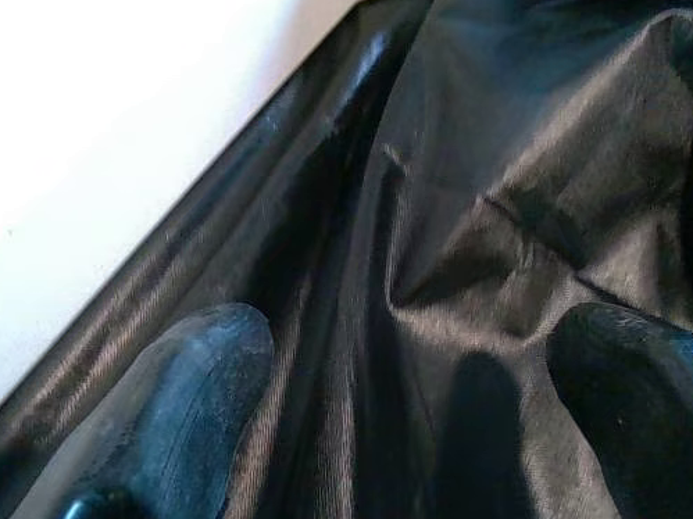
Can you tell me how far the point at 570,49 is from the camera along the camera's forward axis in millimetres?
128

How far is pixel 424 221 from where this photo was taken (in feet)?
0.405

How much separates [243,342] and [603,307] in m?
0.055

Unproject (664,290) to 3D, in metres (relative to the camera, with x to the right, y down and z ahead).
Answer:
(0.072, 0.007, 0.126)

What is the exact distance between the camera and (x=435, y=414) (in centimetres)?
11.0

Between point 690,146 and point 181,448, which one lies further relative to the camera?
point 690,146

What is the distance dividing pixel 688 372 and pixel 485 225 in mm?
61

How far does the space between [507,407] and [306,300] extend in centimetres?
5.2

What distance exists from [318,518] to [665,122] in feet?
0.377

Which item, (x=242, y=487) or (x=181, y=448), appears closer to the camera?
(x=181, y=448)

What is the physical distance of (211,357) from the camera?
80 millimetres

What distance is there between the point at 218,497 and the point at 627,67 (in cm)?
12.2

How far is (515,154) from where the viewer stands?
0.405 ft

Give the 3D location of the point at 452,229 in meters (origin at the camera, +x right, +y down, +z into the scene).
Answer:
(0.023, -0.006, 0.123)

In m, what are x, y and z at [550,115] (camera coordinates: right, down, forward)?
(0.045, -0.032, 0.125)

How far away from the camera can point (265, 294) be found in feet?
0.389

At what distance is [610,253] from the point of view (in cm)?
12.6

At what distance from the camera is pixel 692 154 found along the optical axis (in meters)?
0.130

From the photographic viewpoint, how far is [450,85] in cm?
13.2

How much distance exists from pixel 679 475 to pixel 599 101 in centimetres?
8.7

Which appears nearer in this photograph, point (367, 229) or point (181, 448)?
point (181, 448)
